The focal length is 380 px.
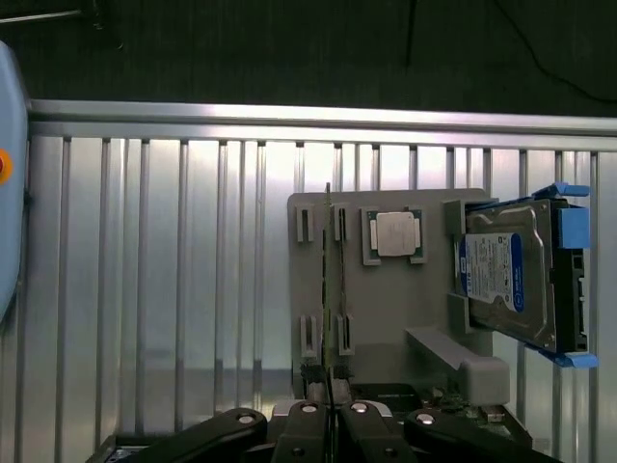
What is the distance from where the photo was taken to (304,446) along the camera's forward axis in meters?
0.086

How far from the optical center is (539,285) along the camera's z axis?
25.5 cm

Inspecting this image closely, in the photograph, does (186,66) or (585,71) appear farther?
(585,71)

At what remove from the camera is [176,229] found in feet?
1.272

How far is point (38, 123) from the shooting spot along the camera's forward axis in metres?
0.383

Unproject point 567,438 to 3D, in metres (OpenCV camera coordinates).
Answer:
(0.278, 0.217, 0.402)

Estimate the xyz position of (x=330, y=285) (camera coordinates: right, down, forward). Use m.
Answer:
(0.023, 0.050, 0.383)

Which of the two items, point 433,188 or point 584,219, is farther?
point 433,188

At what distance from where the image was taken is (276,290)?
0.389 m

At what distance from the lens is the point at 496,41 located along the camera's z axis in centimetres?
129.4

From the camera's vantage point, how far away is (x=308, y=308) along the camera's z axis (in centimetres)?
38.3

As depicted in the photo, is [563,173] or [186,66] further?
[186,66]

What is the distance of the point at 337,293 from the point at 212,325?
0.132m

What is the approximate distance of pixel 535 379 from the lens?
15.82 inches

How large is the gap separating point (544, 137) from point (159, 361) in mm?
470

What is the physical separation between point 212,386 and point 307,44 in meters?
1.174

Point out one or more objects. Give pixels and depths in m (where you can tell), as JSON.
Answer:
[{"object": "processor chip", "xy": [395, 232], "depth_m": 0.375}, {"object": "ram", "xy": [327, 289]}]

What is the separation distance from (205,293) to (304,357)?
0.389 ft
